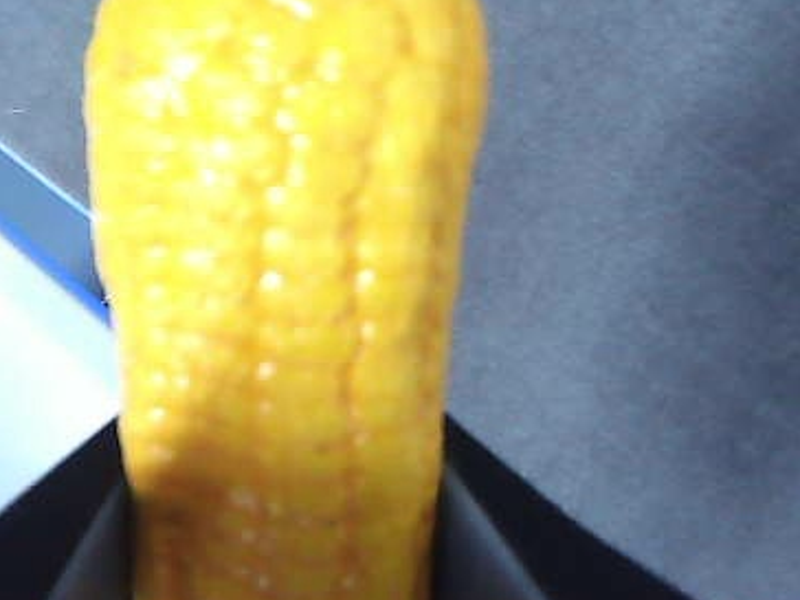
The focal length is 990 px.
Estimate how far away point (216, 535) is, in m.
0.10
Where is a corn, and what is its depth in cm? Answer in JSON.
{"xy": [289, 264], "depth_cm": 9.0}
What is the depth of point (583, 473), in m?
0.31
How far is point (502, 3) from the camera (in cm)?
32.7
